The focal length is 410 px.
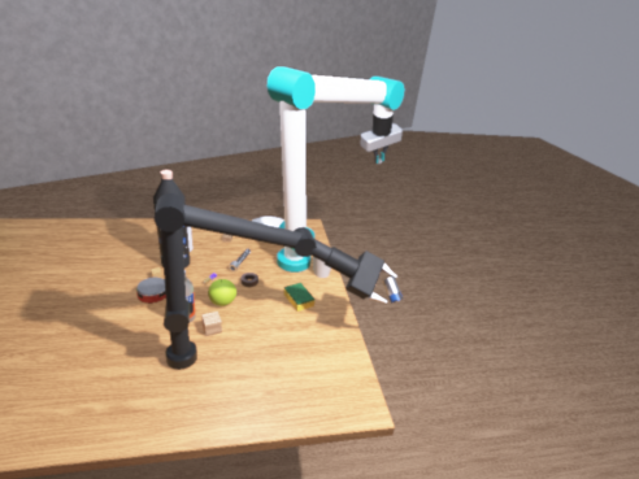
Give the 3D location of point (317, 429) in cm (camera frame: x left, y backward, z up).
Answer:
(0.4, -85.5, -40.0)

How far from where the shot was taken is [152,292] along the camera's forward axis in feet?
3.74

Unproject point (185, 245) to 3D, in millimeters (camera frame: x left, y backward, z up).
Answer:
(416, -1279, -21)

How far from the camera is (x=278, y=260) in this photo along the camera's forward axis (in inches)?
53.15

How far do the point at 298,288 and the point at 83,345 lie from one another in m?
0.56

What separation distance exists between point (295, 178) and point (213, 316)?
0.44 metres

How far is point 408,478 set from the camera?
4.820 feet

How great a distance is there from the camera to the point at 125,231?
4.835 feet

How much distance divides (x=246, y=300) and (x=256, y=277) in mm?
97

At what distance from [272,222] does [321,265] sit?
0.38 m

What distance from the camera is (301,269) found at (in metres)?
1.34

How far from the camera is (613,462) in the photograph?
1.58 m

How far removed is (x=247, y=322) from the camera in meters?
1.12

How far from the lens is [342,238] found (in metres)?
2.97

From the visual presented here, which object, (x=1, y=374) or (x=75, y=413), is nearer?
(x=75, y=413)

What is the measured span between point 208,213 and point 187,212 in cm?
4.5

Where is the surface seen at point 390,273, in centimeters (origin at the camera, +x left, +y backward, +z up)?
(-18.2, -104.0, -8.7)

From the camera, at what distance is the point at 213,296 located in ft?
3.71

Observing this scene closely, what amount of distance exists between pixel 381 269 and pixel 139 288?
672 millimetres
